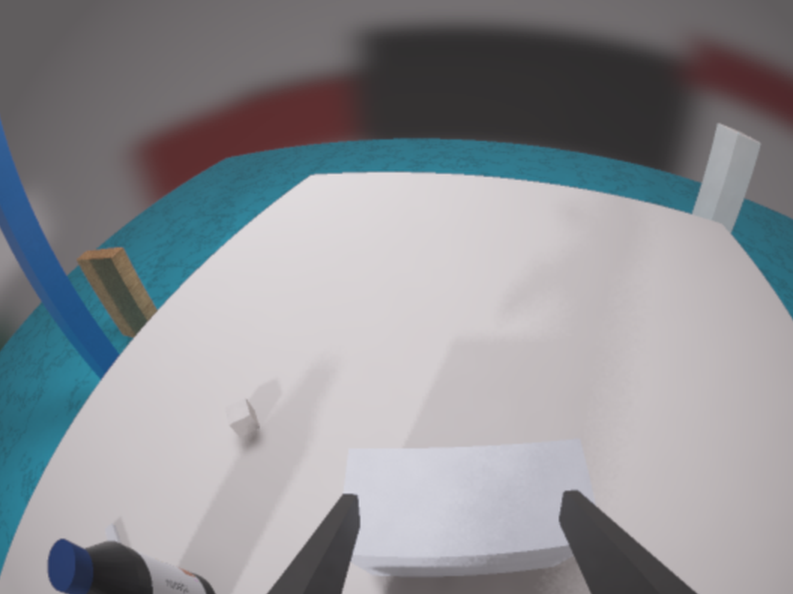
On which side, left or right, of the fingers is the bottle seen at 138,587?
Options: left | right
left
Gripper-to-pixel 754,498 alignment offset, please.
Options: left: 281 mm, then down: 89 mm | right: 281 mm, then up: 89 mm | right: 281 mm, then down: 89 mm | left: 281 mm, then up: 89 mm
right: 281 mm, then down: 89 mm
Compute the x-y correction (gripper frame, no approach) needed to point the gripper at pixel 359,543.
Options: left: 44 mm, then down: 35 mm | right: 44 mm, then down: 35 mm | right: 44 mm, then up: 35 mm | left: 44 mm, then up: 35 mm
left: 44 mm, then down: 35 mm
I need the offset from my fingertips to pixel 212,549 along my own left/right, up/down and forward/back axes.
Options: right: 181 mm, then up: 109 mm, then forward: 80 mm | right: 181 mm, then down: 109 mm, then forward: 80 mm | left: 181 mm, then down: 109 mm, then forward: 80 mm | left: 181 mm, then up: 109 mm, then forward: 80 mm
left: 181 mm, then down: 109 mm, then forward: 80 mm
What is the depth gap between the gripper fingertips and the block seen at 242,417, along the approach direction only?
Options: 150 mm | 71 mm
150 mm
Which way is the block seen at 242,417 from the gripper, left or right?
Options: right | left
left
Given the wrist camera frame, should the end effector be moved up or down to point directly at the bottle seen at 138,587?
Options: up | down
down
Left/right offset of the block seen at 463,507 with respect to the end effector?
Right: 4 mm.
